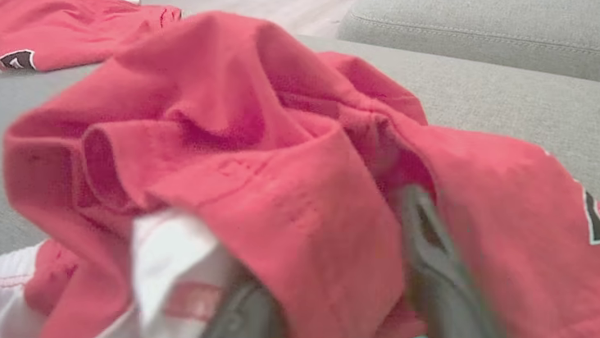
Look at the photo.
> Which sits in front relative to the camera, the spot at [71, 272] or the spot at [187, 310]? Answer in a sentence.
The spot at [187, 310] is closer to the camera.
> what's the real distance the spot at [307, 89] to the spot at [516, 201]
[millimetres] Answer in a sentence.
That's roughly 75 millimeters.
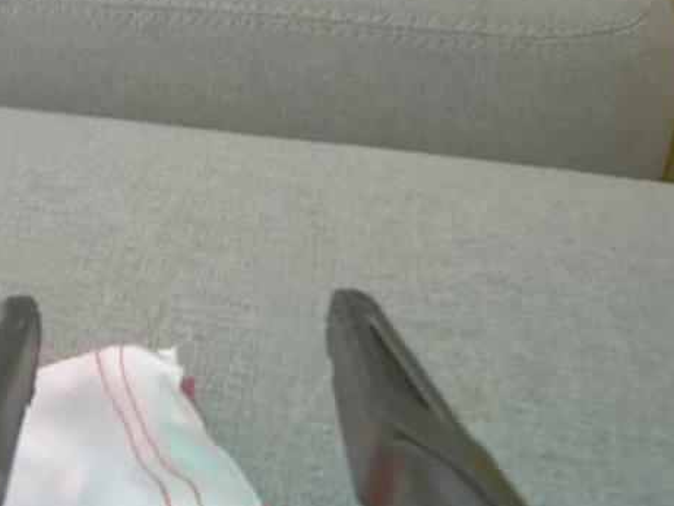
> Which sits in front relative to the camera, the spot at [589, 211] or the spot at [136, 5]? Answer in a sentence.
The spot at [589, 211] is closer to the camera.
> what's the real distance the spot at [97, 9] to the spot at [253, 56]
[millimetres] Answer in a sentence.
That's roughly 85 millimeters.
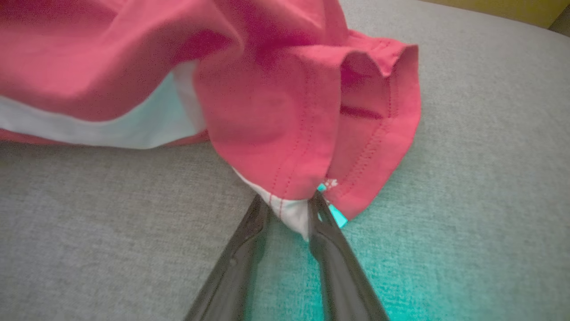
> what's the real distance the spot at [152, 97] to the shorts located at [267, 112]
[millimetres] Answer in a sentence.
That's roughly 45 millimeters.
